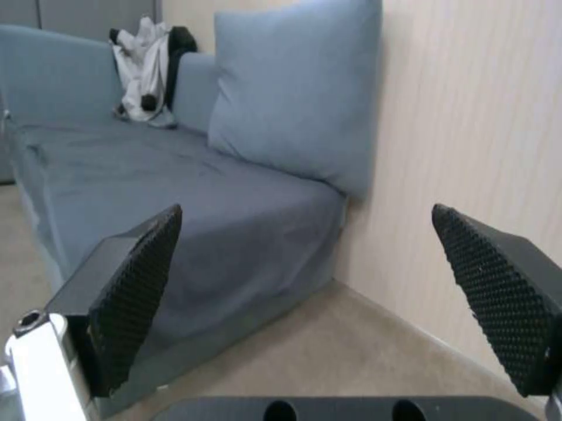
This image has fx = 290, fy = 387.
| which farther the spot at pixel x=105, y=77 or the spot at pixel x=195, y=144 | the spot at pixel x=105, y=77 |
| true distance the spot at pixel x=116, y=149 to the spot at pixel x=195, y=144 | 0.33 m |
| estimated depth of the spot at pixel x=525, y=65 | 0.67 m |
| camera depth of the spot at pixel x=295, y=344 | 0.80 m |
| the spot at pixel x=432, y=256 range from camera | 0.87 m |
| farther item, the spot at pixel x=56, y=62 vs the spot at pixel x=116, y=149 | the spot at pixel x=56, y=62 |
